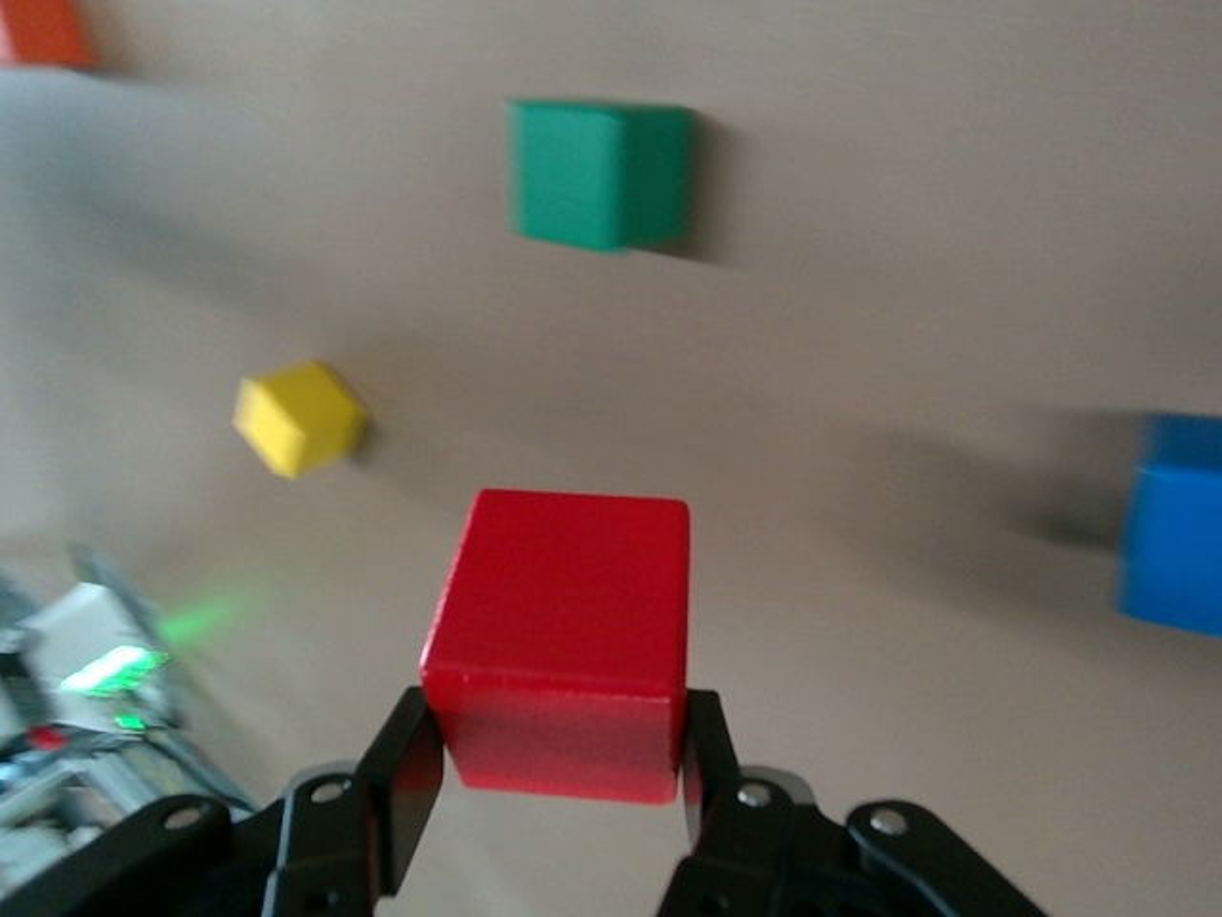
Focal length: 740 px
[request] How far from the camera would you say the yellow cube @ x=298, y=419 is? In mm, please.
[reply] ~452 mm
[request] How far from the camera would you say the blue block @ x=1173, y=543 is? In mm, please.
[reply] ~198 mm
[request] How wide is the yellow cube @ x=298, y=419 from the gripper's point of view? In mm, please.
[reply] ~70 mm
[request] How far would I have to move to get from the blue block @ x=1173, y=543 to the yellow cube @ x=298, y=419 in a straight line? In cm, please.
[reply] ~43.2 cm
